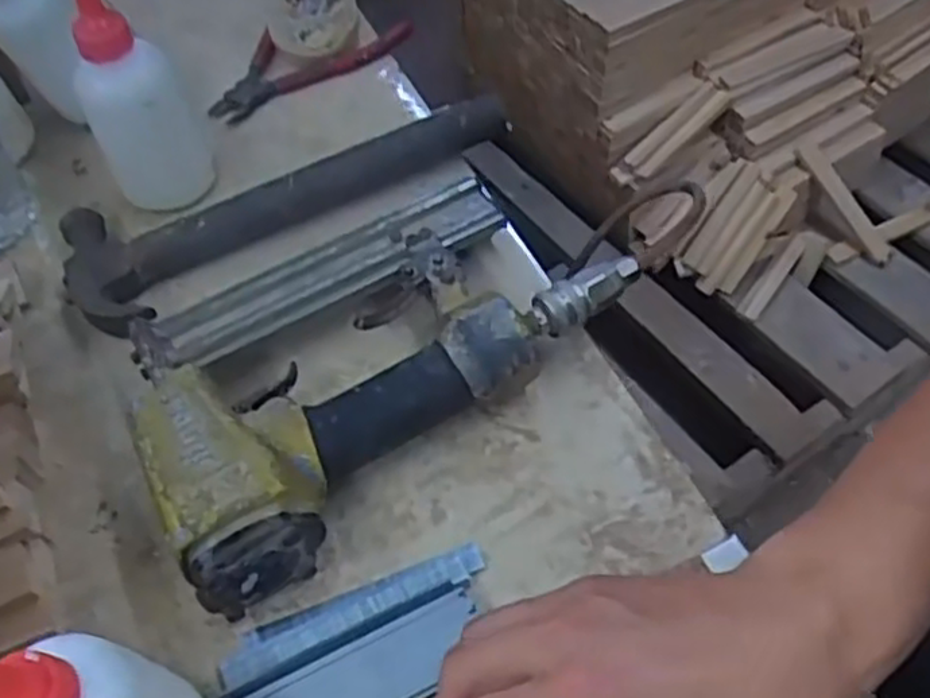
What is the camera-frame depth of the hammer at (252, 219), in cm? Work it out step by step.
Edges: (65, 242), (507, 120)
Real span across the line of sight: about 27.3 cm
Apparent span = sqrt((507 - 65)^2 + (242 - 120)^2) = 459 px
Focal length: about 900 px
Distance from the camera = focal length * real span / apparent span = 900 * 27.3 / 459 = 53.5 cm
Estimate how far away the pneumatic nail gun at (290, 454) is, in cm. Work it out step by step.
Edges: (230, 620), (633, 257)
Real span across the line of sight: about 28.2 cm
Apparent span = sqrt((633 - 230)^2 + (620 - 257)^2) = 542 px
Distance from the camera = focal length * real span / apparent span = 900 * 28.2 / 542 = 46.8 cm
